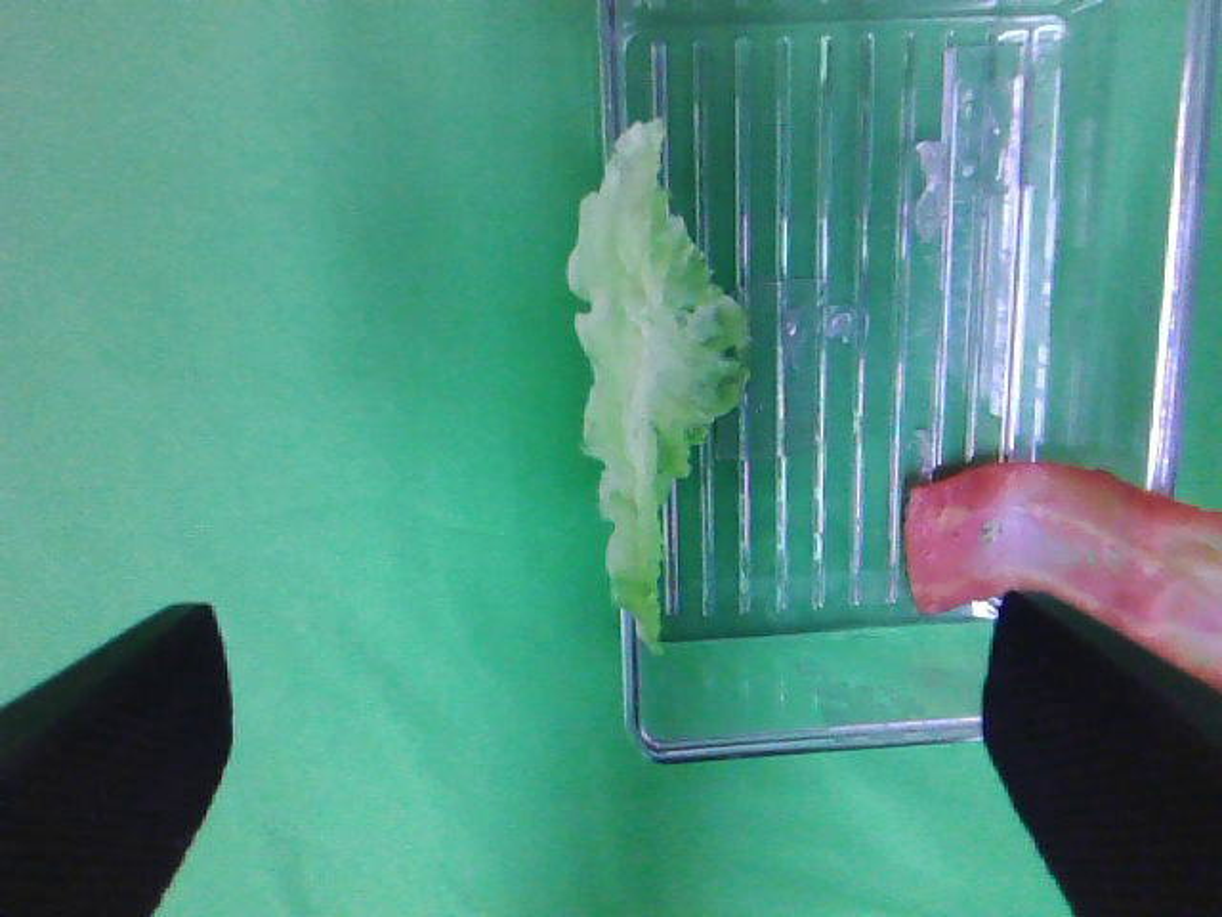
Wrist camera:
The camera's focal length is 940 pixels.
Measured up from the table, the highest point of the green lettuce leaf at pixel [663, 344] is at 9.8cm.
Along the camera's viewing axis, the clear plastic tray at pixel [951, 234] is 26.0cm out.
